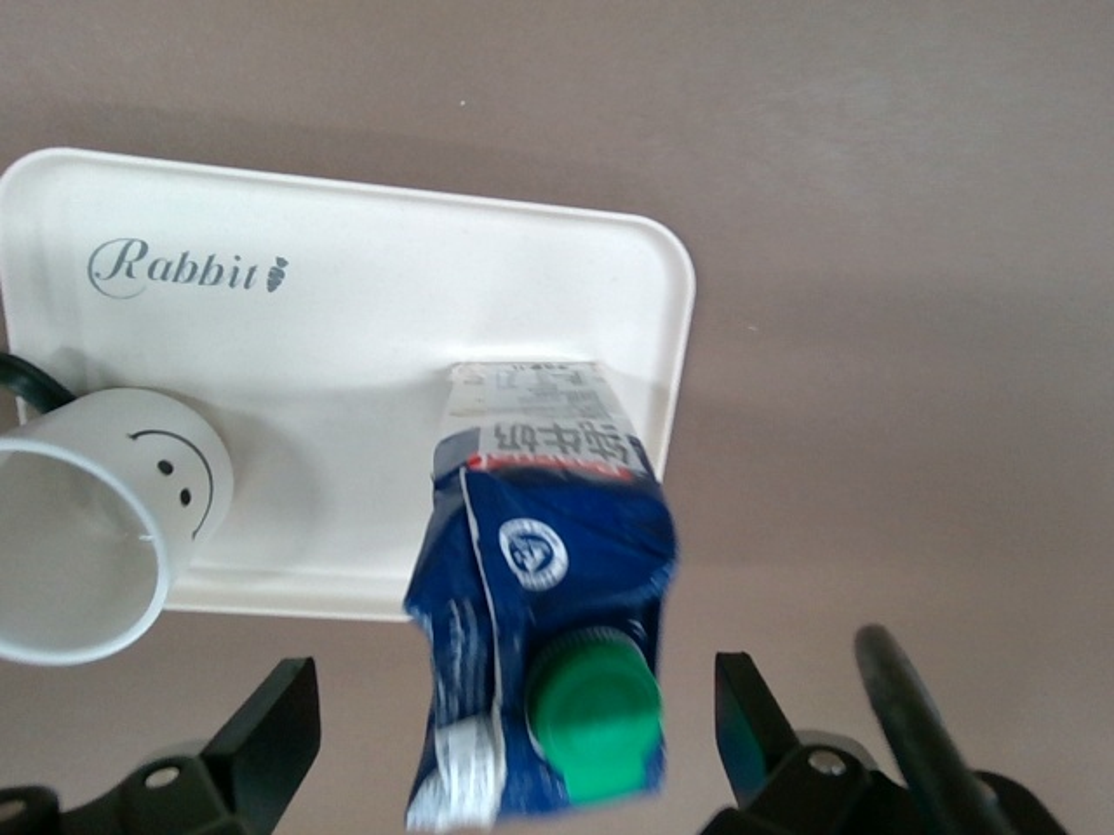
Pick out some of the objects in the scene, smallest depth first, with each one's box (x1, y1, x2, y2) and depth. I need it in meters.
- blue milk carton: [406, 364, 677, 830], 0.167 m
- white tray: [0, 150, 695, 619], 0.317 m
- white mug: [0, 388, 233, 665], 0.320 m

